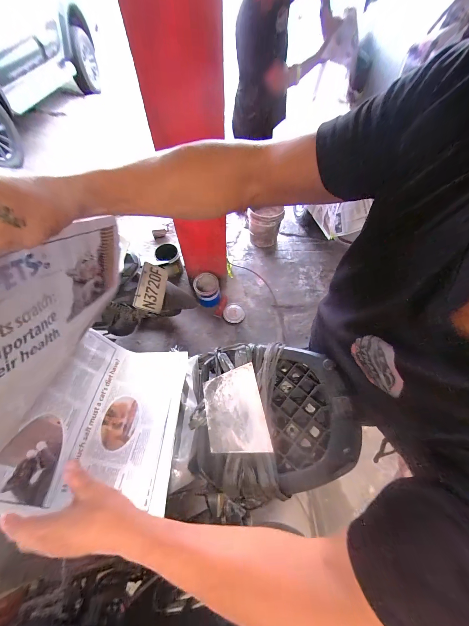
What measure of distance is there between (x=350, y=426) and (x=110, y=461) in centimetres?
45.0

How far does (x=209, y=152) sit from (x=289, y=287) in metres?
1.43

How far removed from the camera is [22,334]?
24.5cm

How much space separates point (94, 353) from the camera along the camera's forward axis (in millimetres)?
492

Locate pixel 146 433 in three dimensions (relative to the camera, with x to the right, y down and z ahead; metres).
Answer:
(-0.191, 0.261, 0.483)

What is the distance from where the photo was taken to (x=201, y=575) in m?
0.24

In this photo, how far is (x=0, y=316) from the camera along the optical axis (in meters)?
0.21

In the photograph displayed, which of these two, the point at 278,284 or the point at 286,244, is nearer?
the point at 278,284

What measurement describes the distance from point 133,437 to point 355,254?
54.7 cm

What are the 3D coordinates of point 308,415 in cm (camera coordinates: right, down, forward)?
(12.5, 17.5, 38.0)

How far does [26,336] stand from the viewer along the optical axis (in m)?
0.25

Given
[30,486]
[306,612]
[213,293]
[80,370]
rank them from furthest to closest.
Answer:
[213,293]
[80,370]
[30,486]
[306,612]

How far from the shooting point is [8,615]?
0.64 metres

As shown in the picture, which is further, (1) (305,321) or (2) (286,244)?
(2) (286,244)

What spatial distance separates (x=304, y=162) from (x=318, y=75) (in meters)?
1.70

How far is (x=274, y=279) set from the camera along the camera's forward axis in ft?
5.41

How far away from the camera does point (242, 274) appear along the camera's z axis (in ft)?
5.40

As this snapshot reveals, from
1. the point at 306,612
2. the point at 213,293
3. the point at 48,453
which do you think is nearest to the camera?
the point at 306,612

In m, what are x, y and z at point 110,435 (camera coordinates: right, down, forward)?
(-0.253, 0.250, 0.456)

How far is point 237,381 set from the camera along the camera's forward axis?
414mm

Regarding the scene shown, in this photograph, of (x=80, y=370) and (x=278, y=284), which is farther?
(x=278, y=284)

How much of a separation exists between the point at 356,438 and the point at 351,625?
186 mm

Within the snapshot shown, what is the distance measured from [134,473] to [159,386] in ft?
0.57
